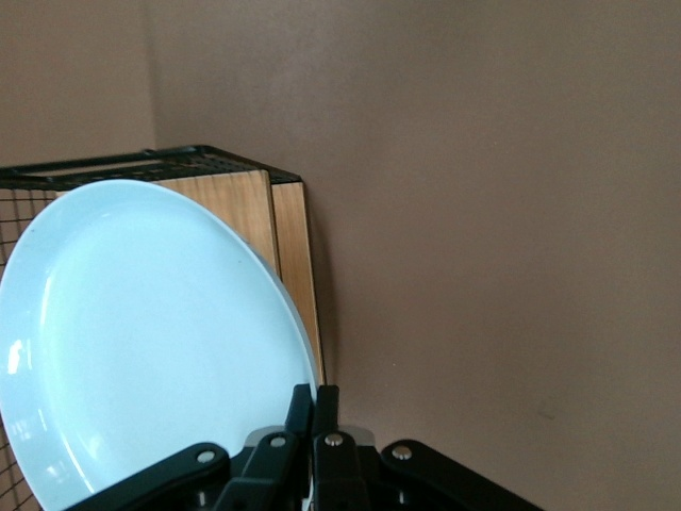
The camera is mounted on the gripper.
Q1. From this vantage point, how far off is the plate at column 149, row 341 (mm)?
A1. about 200 mm

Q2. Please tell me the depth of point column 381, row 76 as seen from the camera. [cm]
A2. about 41.1 cm

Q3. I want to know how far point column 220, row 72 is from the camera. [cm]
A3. about 42.0 cm

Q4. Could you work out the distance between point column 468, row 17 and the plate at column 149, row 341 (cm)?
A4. about 40.2 cm

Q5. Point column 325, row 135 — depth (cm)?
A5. about 42.3 cm

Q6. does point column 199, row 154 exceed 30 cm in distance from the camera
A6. no

